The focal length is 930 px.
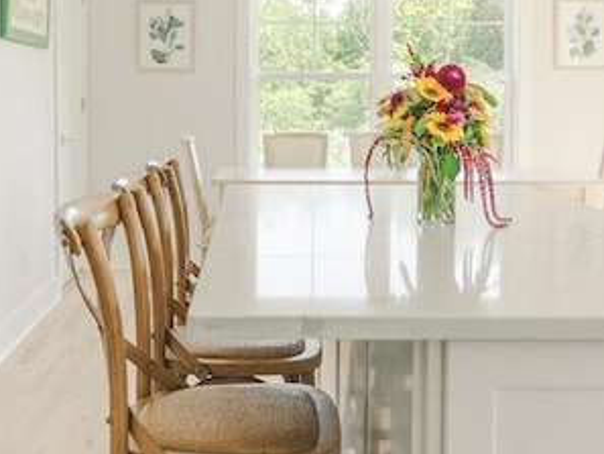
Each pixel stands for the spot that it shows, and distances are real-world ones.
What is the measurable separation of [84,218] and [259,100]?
508 centimetres

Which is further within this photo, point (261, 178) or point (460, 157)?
point (261, 178)

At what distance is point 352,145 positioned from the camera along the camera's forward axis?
547 cm

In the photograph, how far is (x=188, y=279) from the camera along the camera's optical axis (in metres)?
2.77

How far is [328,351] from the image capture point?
10.5ft

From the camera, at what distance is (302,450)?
156 centimetres

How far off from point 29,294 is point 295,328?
3702 millimetres

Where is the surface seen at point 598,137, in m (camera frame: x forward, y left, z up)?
(6.52, -2.07, 0.63)

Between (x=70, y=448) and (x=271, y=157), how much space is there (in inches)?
110

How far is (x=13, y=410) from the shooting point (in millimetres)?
3396

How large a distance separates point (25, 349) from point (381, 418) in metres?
2.88

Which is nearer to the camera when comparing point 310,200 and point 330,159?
point 310,200

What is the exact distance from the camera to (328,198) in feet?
9.65

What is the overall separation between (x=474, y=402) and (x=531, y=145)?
544cm

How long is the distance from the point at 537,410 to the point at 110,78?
535cm

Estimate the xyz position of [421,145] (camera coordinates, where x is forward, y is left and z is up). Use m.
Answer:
(2.23, -0.29, 0.20)

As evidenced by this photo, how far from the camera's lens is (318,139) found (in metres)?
5.55

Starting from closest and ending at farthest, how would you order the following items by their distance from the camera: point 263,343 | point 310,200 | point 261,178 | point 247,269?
point 247,269, point 263,343, point 310,200, point 261,178

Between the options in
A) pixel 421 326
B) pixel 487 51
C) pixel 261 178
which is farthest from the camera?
pixel 487 51

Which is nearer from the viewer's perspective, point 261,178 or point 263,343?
point 263,343

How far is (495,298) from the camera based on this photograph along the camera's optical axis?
135cm

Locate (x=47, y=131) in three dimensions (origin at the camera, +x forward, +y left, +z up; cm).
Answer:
(501, 139, 52)

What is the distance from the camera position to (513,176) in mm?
4426
